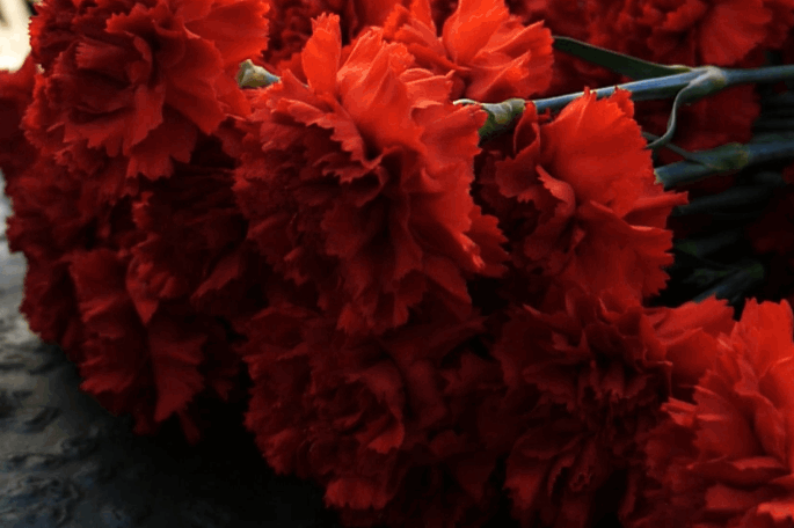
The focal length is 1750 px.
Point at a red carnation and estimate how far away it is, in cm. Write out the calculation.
Location: (364, 181)
Edge pixels: (317, 20), (410, 307)
Span in the image = sqrt((410 - 317)^2 + (307 - 20)^2) = 302 px
True span ≈ 7.1 cm
Depth = focal length * true span / span in the image = 1750 * 7.1 / 302 = 41.1 cm
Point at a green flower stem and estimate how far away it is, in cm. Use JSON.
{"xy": [653, 87], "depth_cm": 49.3}
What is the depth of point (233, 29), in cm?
45.0
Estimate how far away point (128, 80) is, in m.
0.449
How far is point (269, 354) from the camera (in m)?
0.468
